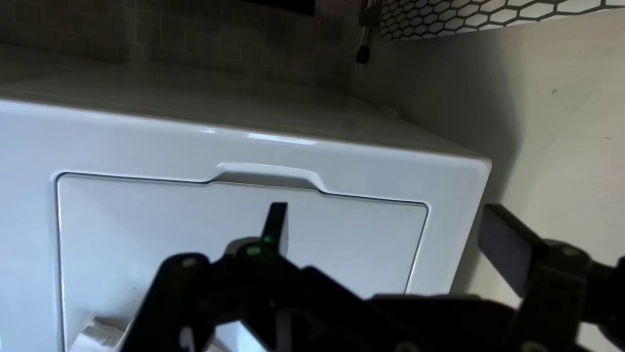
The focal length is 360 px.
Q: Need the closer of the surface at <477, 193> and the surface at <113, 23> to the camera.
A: The surface at <477, 193>
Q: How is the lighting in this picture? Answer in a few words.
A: Dim, with darker shadows at the top
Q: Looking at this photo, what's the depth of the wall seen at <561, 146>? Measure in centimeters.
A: 47.0 centimeters
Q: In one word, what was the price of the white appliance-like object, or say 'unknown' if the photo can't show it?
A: Unknown
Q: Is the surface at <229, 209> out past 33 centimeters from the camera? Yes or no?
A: Yes
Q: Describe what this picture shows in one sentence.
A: A black gripper is in front of a white, box-like object with a front panel that has a recessed handle, next to a pale surface and a dark tiled or brick-patterned area.
